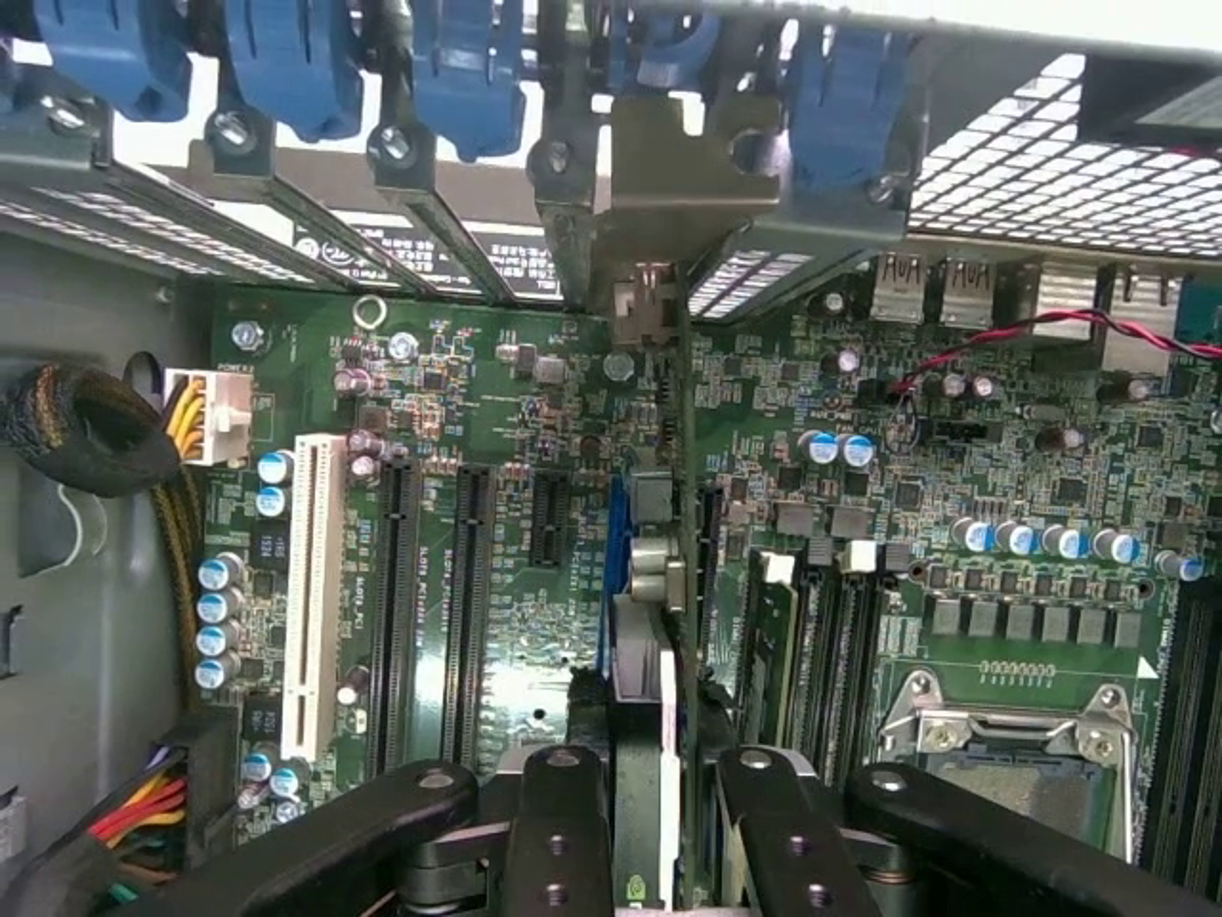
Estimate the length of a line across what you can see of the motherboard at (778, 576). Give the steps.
Physical span ≈ 27.0 cm
Edges: (207, 562), (1177, 587)
Span in the image = √((1177 − 207)² + (587 − 562)²) = 970 px
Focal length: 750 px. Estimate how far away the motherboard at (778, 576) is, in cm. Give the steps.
Distance from the camera = focal length × physical span ÷ span in the image = 750 × 27.0 ÷ 970 = 20.9 cm
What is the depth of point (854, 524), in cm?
20.5
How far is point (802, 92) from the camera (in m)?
0.081
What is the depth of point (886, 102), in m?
0.081
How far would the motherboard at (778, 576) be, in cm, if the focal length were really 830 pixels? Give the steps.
Distance from the camera = focal length × physical span ÷ span in the image = 830 × 27.0 ÷ 970 = 23.1 cm
